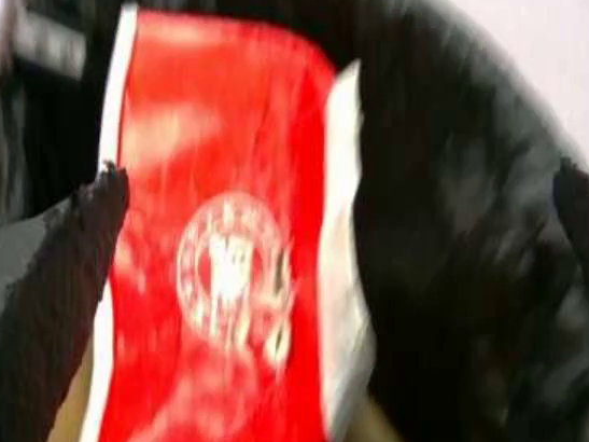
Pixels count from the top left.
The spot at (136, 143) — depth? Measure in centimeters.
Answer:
Somewhere near 20.4 cm.
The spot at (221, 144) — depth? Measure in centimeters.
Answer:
Somewhere near 20.1 cm.
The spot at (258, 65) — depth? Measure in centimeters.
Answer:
Somewhere near 20.3 cm.
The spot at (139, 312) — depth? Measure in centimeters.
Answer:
Somewhere near 19.1 cm.
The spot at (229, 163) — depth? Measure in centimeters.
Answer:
Somewhere near 19.9 cm.
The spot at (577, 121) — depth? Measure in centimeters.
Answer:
Somewhere near 43.7 cm.
